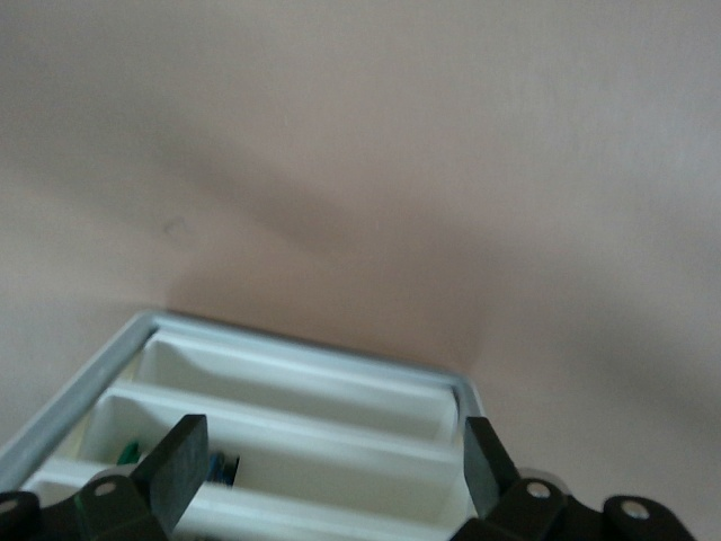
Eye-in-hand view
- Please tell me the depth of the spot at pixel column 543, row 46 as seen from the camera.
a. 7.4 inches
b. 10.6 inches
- b. 10.6 inches
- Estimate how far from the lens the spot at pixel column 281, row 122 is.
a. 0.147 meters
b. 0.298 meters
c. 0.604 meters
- b. 0.298 meters
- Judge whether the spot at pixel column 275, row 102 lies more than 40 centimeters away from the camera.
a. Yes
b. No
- b. No
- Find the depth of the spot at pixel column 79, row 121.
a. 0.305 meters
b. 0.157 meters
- a. 0.305 meters
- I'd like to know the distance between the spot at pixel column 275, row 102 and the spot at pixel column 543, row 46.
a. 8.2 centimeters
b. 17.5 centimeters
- b. 17.5 centimeters
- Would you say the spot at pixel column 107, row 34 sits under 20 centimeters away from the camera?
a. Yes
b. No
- b. No
